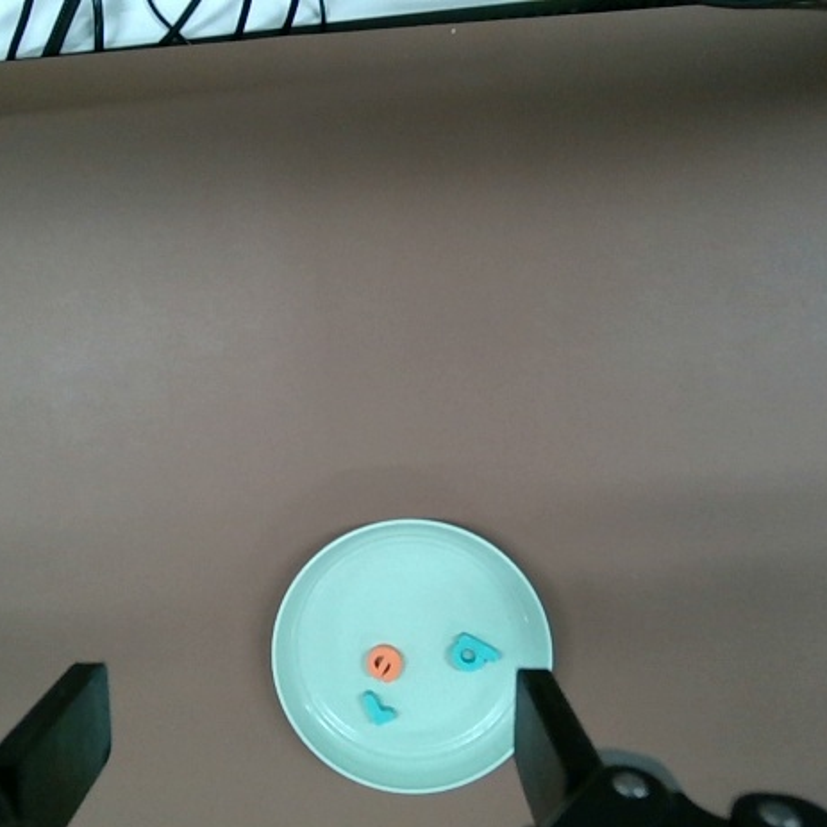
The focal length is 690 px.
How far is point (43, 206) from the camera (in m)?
0.515
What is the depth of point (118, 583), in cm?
52.4
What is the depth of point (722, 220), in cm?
48.4
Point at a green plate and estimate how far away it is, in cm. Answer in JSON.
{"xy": [342, 626], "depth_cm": 50.8}
